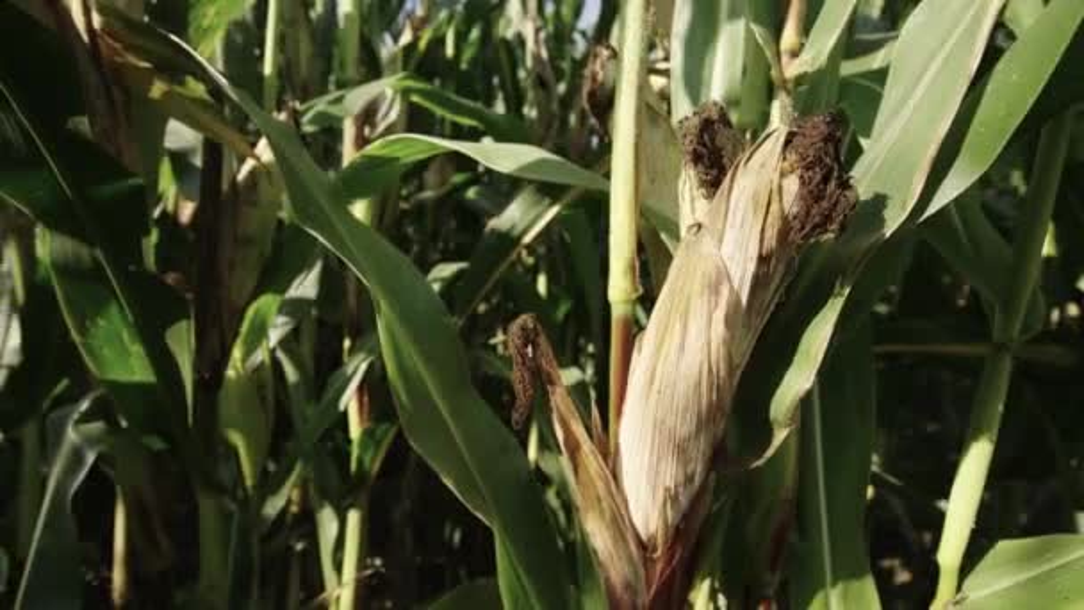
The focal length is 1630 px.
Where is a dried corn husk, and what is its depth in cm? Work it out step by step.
Pixel: (717, 314)
Endpoints: (632, 518), (806, 122)
Span in pixels = √((806 − 632)² + (518 − 122)²) = 433 px
True span ≈ 21.8 cm
Depth = focal length × true span / span in pixels = 1630 × 21.8 / 433 = 82.1 cm
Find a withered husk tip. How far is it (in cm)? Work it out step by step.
Pixel: (819, 177)
Endpoints: (817, 115), (821, 236)
Span in pixels = √((821 − 817)² + (236 − 115)²) = 121 px
True span ≈ 6.1 cm
Depth = focal length × true span / span in pixels = 1630 × 6.1 / 121 = 82.2 cm
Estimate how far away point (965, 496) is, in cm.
98.1
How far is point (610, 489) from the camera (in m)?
0.833
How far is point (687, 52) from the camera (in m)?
0.971
